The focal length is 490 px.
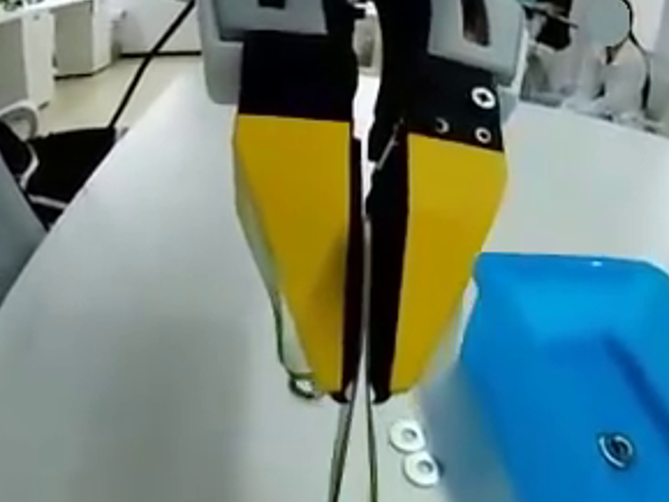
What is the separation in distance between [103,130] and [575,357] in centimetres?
107.0

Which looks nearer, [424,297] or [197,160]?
[424,297]

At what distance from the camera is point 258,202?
0.266 feet

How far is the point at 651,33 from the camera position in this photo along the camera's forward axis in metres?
3.112

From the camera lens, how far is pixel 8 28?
2462mm

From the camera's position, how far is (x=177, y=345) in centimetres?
21.8

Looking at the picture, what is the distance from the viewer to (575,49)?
6.955 ft

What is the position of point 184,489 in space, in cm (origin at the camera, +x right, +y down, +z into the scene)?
(-5.6, 8.5, 15.6)

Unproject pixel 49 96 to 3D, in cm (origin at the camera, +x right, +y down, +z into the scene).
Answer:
(-208.7, -118.6, 305.1)

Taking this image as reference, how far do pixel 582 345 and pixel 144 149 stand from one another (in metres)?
0.383

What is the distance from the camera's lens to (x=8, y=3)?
106.49 inches

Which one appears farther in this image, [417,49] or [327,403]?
[327,403]

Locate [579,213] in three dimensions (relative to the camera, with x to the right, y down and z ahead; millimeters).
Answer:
(216, -37, 396)

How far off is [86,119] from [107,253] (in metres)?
2.928

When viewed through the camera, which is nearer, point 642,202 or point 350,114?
point 350,114

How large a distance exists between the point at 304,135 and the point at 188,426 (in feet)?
0.463

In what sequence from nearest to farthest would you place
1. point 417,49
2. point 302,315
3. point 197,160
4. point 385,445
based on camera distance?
point 302,315, point 417,49, point 385,445, point 197,160

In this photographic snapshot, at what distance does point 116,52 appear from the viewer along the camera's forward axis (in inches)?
157.36

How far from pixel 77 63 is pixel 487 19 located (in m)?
4.340

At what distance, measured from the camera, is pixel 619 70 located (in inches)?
78.21

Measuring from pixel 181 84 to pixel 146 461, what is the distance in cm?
57.6

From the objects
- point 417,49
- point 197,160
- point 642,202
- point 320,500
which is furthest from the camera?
point 642,202

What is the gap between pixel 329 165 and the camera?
84 millimetres
